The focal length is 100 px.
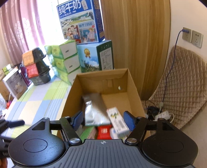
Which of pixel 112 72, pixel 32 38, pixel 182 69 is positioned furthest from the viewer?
pixel 32 38

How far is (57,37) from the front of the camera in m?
1.36

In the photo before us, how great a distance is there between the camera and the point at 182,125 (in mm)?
415

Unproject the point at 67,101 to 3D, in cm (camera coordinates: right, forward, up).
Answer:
(-11.1, 28.6, -3.9)

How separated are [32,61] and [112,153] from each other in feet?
2.19

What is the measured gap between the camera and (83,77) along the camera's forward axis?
396 mm

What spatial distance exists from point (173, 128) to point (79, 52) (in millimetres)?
555

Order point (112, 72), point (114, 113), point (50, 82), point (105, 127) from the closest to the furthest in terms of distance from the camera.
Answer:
point (105, 127), point (114, 113), point (112, 72), point (50, 82)

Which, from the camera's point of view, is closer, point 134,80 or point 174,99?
point 174,99

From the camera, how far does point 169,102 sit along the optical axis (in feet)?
1.91

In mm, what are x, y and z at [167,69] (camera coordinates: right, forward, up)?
(466, 579, 146)

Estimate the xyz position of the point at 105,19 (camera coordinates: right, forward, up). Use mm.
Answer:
(15, 472, 417)

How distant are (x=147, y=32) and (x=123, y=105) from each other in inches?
20.27

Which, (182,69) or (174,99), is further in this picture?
(174,99)

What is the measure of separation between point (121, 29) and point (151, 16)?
0.809ft

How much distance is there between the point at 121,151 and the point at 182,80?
632 millimetres

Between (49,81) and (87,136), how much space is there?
0.55m

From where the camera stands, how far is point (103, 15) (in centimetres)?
45.2

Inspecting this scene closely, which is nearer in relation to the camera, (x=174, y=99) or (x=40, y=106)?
(x=40, y=106)

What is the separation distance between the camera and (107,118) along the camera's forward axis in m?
0.32

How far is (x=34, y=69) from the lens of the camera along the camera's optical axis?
51.8 cm

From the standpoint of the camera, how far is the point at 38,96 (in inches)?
20.32

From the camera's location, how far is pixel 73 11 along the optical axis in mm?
365
